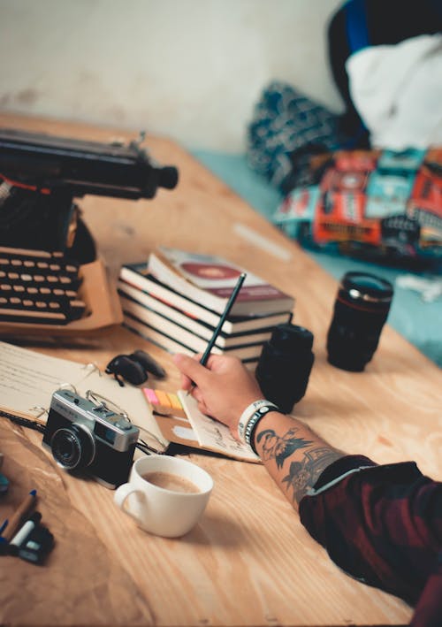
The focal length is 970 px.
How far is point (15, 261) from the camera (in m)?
1.239
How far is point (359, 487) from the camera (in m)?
0.962
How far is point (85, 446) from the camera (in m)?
0.969
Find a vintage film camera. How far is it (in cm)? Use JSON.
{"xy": [90, 438], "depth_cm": 96.6}
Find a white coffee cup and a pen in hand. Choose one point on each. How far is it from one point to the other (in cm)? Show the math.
White coffee cup: pixel (164, 500), depth ≈ 90.9 cm
Pen in hand: pixel (220, 324), depth ≈ 115.0 cm
Gap across the image ≈ 17.1 cm
Depth gap = 115.0 - 90.9 = 24.1 cm
Straight-line distance = √(gap across the image² + depth gap²) = √(17.1² + 24.1²) = 29.6 cm
